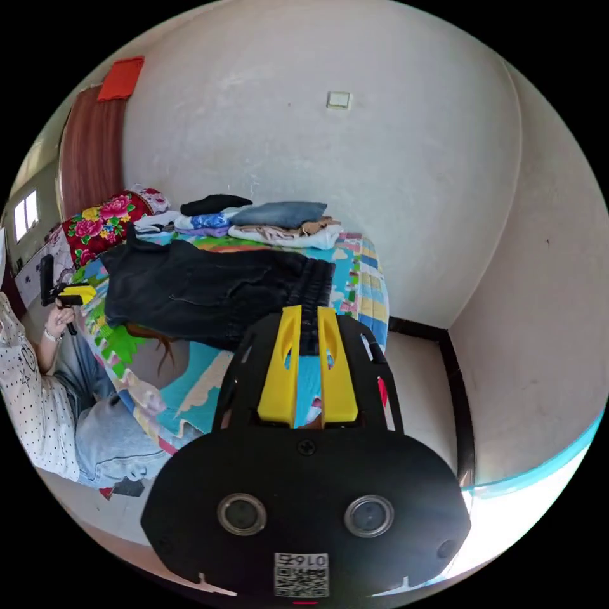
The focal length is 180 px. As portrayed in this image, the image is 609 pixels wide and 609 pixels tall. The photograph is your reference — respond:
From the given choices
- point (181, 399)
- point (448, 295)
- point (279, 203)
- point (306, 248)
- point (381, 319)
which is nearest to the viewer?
point (181, 399)

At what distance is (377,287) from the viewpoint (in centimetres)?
67.7

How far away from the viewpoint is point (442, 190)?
811mm

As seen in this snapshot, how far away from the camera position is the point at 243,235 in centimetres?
88.9

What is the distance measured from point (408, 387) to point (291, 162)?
1889mm

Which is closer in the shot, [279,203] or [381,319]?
[381,319]

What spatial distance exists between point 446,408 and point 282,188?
7.001 ft

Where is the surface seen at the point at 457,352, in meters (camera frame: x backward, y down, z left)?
(-1.261, 0.385, -1.372)

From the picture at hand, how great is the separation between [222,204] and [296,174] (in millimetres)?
539

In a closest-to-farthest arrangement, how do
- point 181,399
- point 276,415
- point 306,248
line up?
1. point 276,415
2. point 181,399
3. point 306,248

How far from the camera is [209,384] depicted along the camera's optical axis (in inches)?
11.32

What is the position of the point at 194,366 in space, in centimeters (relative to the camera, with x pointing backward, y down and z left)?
(-30.9, 11.5, 23.1)

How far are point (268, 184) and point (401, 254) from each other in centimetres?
111.6

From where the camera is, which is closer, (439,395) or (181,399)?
(181,399)

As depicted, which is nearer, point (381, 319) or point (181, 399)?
point (181, 399)

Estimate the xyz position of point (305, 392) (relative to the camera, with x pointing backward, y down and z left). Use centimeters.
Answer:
(-30.1, 14.7, 0.5)

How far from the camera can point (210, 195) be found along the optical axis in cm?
108.3

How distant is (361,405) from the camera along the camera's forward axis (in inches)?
2.42

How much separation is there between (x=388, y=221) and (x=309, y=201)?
56.6cm

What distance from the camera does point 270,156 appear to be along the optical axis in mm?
953

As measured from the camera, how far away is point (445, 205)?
863mm

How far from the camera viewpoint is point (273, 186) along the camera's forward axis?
1100mm

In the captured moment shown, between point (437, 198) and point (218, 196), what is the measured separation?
5.000 feet
